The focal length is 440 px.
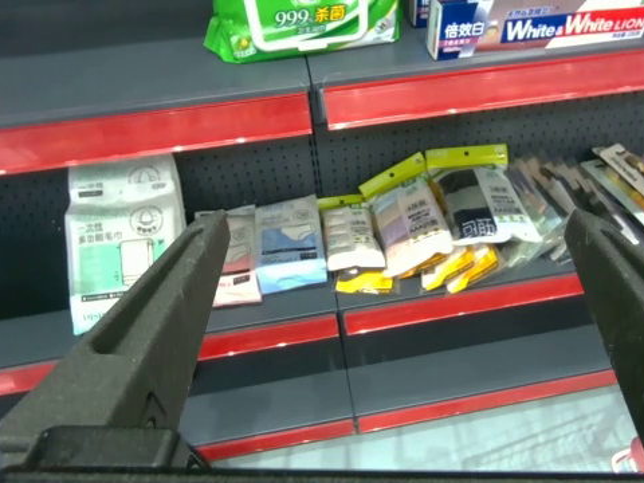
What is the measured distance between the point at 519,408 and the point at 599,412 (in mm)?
193

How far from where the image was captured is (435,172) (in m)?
0.832

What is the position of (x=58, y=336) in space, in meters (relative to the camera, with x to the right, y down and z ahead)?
(-0.435, 0.157, 0.778)

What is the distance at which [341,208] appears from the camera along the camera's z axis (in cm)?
86.7

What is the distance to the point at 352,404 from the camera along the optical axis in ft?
3.422

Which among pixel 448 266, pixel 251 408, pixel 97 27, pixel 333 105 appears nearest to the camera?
pixel 333 105

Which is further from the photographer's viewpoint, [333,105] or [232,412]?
[232,412]

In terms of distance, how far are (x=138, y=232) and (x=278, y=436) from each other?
57.5cm

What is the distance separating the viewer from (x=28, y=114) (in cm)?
43.6

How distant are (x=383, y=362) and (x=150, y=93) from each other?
0.854 metres

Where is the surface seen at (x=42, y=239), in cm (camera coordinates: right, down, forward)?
(-54.5, -0.4, 92.2)

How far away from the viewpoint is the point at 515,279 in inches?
29.47

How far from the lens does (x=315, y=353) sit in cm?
113.1

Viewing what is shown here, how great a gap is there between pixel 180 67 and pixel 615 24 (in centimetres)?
45.4

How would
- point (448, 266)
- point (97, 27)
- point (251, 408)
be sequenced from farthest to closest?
1. point (251, 408)
2. point (448, 266)
3. point (97, 27)

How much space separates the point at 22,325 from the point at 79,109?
1.756 feet

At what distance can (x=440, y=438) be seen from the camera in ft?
3.447

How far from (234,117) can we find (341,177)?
0.482 meters

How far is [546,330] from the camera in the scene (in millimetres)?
1119

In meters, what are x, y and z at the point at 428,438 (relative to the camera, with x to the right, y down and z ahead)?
(0.252, 0.470, 1.054)

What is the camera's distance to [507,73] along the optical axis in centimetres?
44.2

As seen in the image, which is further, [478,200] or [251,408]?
[251,408]
